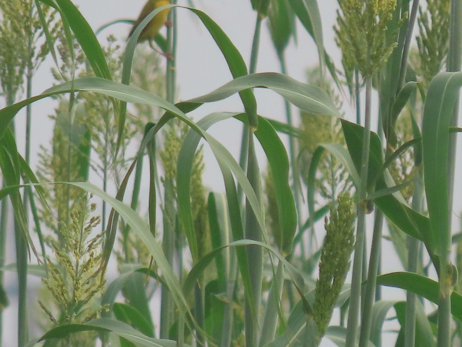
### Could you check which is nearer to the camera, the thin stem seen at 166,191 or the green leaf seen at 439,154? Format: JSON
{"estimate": "green leaf"}

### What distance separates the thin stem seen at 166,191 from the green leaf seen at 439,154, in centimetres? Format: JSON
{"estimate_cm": 83}

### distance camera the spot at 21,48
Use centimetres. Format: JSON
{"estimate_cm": 238}

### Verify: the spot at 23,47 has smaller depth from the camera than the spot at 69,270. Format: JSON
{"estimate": false}

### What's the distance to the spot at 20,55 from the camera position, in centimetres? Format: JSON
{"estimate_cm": 238}

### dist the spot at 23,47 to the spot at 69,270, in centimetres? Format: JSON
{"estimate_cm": 72}

